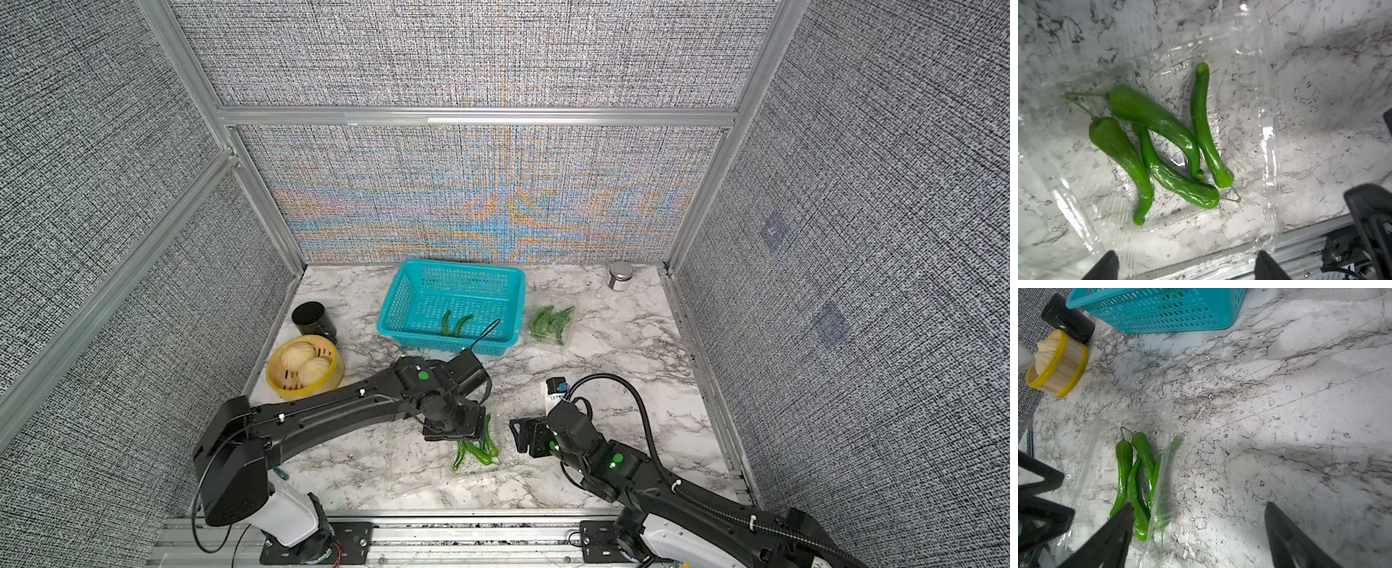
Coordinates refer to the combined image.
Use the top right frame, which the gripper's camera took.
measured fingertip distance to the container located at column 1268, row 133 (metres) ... 0.140
